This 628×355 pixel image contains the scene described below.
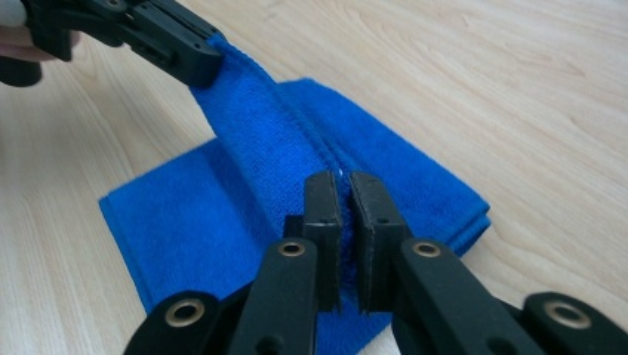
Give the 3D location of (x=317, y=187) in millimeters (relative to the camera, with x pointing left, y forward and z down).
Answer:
(-2, 96, 3)

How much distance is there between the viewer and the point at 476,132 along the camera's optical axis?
0.694 ft

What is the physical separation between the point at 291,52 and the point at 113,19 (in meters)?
0.168

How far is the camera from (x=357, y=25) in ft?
0.989

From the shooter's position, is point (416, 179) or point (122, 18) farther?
point (416, 179)

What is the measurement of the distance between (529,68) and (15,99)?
42.7 centimetres

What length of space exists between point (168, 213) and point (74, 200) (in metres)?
0.076

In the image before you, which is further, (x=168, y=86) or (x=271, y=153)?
(x=168, y=86)

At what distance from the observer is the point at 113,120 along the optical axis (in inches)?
9.86

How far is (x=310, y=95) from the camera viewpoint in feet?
0.760

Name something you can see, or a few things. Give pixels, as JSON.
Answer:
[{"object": "hem", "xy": [341, 194]}]

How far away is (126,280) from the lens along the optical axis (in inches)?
6.75

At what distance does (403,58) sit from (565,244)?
0.177 metres

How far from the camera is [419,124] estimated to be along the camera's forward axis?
0.220 meters

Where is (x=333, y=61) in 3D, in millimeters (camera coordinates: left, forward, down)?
(-18, 271, -99)

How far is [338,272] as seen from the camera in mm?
79

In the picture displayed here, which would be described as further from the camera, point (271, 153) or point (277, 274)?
point (271, 153)

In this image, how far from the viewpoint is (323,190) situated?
0.307ft
